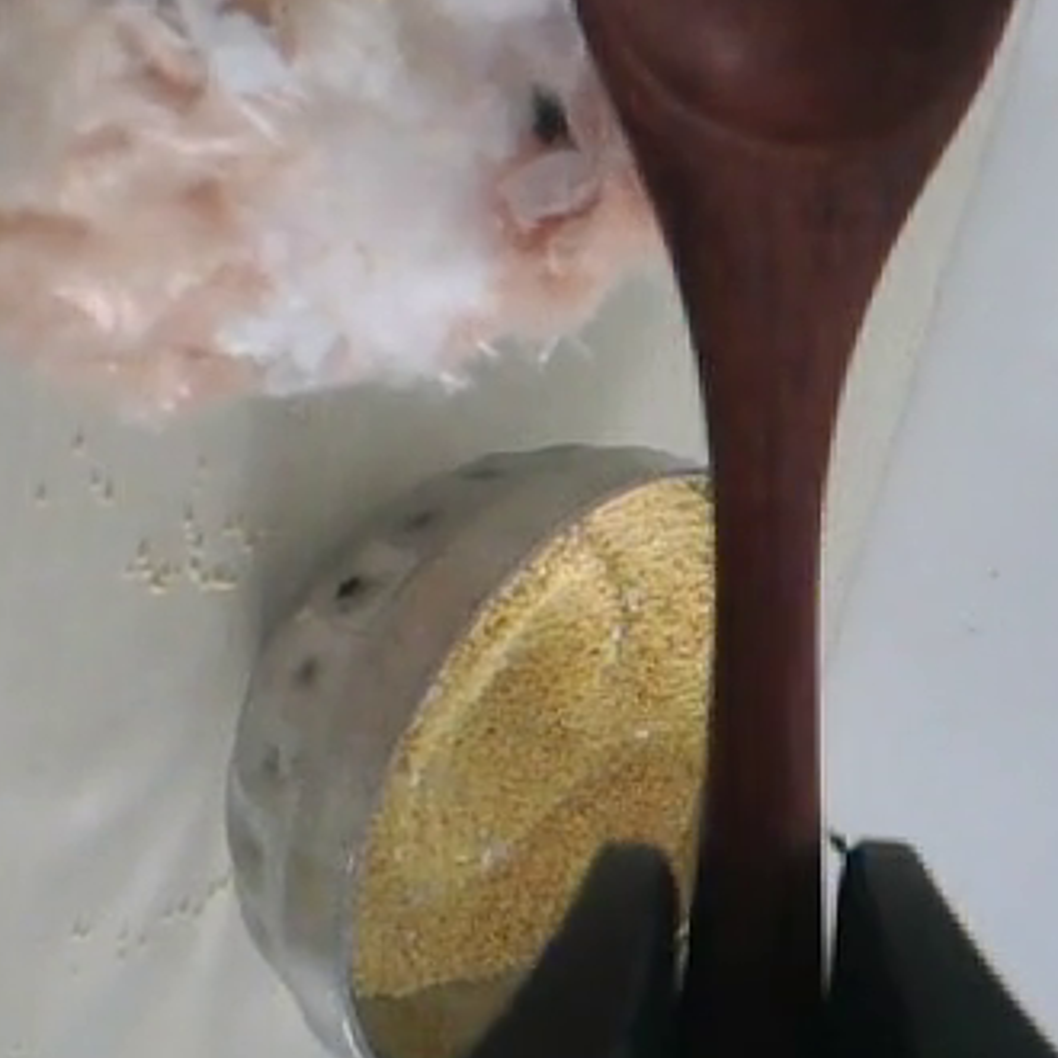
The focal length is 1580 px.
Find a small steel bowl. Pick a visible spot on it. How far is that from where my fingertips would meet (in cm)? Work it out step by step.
Where the fingertips would meet: at (753, 956), depth ≈ 12.0 cm
Small steel bowl: at (354, 662), depth ≈ 27.3 cm
Forward = object depth − fingertip depth = 27.3 − 12.0 = 15.3 cm
Right of the fingertips ≈ -6.9 cm
Down from the fingertips ≈ -1.0 cm
Distance = √(forward² + right² + down²) = √(15.3² + (-6.9)² + (-1.0)²) = 16.8 cm
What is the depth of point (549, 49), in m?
0.16
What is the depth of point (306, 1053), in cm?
37.0
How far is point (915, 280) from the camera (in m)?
0.49
